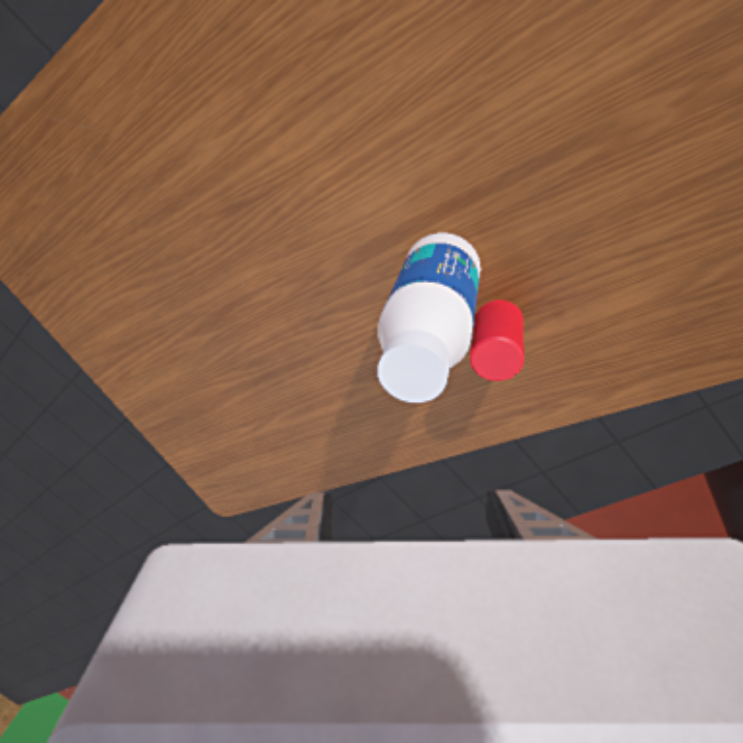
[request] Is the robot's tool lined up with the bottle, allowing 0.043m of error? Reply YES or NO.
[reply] YES
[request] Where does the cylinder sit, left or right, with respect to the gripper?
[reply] To bring the tool in line with the cylinder, nudge it right.
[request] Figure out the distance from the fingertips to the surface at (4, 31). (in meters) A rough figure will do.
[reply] Distance from the claw tips to the surface at (4, 31) is estimated at 0.36m.
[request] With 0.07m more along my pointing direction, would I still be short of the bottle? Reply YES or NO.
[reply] YES
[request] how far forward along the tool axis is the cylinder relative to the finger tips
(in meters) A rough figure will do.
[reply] Along where the gripper points, the separation between its tips and the cylinder is 0.16m.
